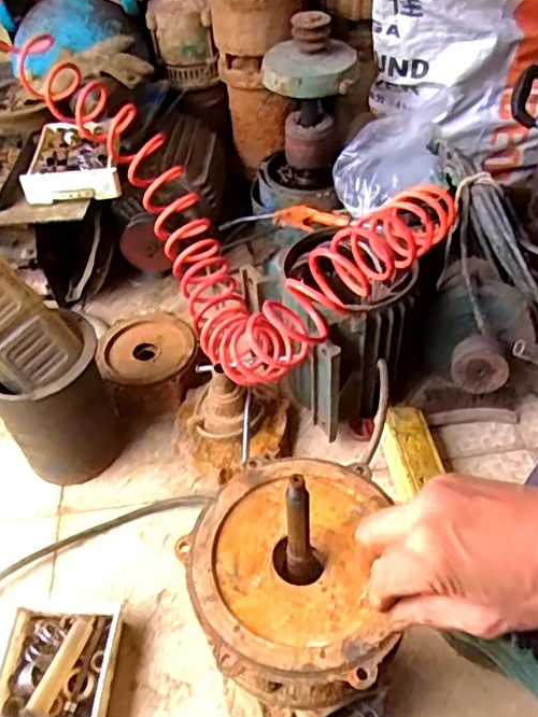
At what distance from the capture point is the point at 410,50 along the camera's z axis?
0.943 metres

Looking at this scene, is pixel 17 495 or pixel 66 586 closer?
pixel 66 586

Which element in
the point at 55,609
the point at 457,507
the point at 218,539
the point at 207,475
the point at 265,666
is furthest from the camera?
the point at 207,475

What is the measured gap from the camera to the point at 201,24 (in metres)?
1.077

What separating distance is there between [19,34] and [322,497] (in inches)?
42.46

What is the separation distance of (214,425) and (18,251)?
1.406 feet

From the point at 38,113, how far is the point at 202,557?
0.857 metres

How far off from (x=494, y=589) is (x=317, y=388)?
46.6 cm

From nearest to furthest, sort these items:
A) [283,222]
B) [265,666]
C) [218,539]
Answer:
[265,666], [218,539], [283,222]

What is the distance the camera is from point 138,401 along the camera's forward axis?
0.845 meters

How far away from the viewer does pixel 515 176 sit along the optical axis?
3.568ft

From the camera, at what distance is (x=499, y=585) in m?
0.302

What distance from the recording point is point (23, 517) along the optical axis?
756mm

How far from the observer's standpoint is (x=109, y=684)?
0.623 meters

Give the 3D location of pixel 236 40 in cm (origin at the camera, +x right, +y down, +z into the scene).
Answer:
(-5.4, -52.5, 100.8)

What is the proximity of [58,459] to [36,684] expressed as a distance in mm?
245

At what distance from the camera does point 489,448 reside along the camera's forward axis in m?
0.800

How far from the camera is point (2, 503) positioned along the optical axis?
774mm

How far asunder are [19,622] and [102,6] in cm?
100.6

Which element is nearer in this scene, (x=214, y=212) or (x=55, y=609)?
(x=55, y=609)

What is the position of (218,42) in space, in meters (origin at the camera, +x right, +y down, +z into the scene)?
(-0.083, -0.523, 1.010)

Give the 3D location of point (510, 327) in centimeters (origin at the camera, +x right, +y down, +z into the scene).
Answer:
(30.4, -3.9, 78.1)

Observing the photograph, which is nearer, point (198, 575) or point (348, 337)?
point (198, 575)
